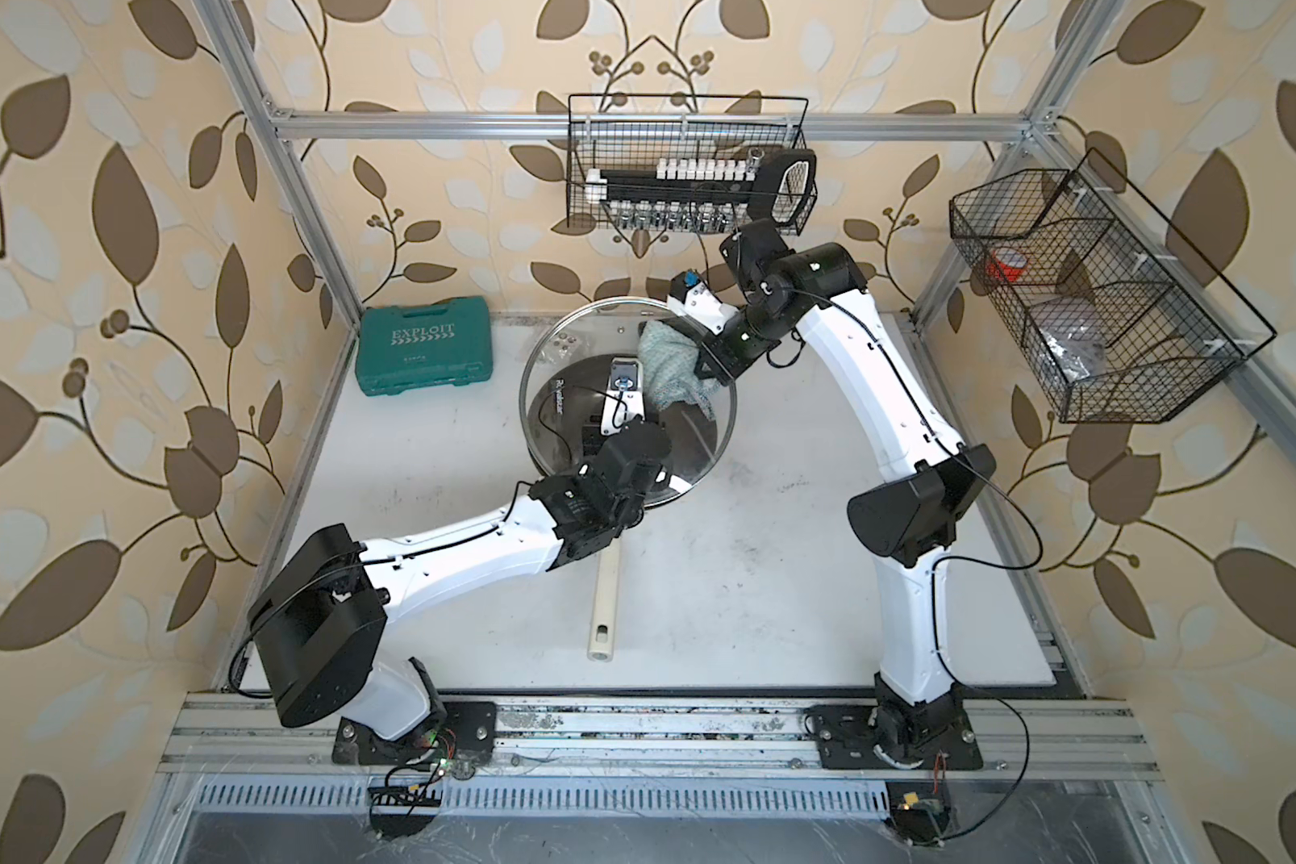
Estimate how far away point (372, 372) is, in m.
1.074
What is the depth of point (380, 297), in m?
1.223
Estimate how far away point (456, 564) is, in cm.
49.7
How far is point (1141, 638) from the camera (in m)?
0.762
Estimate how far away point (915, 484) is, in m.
0.511
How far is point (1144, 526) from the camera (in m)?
0.761
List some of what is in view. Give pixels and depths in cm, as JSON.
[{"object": "black socket holder tool", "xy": [770, 188], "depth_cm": 85.1}, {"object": "aluminium front rail", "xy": [217, 734], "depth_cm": 76.5}, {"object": "clear plastic bag", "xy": [1079, 350], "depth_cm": 73.7}, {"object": "frying pan cream handle", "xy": [608, 569], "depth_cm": 78.9}, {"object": "green tool case", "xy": [448, 339], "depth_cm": 112.5}]
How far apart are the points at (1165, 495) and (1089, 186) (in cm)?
41.3
